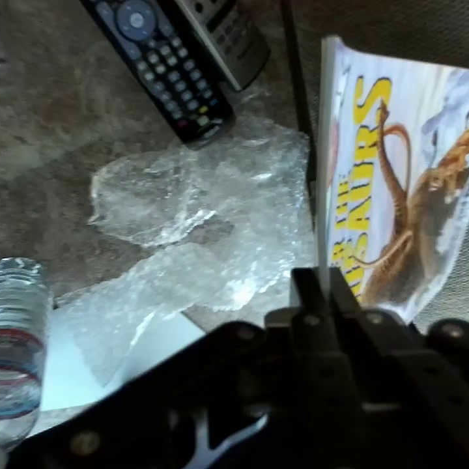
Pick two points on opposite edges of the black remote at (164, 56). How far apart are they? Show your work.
Real span ≈ 4.7 cm
Edge pixels: (136, 77), (193, 36)
Span in pixels = sqrt((193 - 136)^2 + (77 - 36)^2) = 70 px
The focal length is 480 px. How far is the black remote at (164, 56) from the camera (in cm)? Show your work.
Distance = focal length * real span / span in pixels = 480 * 4.7 / 70 = 32.2 cm
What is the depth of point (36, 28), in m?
0.327
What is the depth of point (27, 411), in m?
0.374
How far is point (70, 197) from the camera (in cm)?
41.0
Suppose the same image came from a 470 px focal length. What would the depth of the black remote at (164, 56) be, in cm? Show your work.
Distance = focal length * real span / span in pixels = 470 * 4.7 / 70 = 31.6 cm
